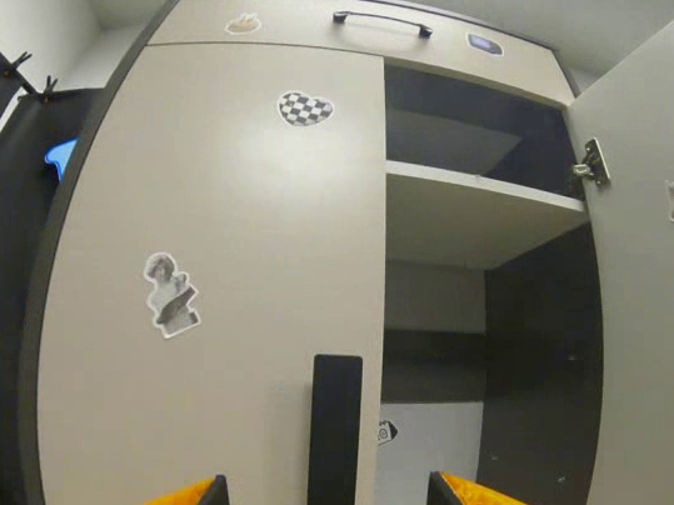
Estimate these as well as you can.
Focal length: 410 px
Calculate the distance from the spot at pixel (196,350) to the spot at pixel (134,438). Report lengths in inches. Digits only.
3.4
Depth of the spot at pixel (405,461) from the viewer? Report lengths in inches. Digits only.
21.2
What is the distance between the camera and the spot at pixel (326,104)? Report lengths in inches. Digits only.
13.4
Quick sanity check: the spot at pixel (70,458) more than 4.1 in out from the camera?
yes
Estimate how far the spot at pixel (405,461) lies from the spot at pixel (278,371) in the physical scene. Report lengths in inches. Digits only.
16.8
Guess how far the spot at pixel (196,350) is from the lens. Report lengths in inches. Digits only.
9.8
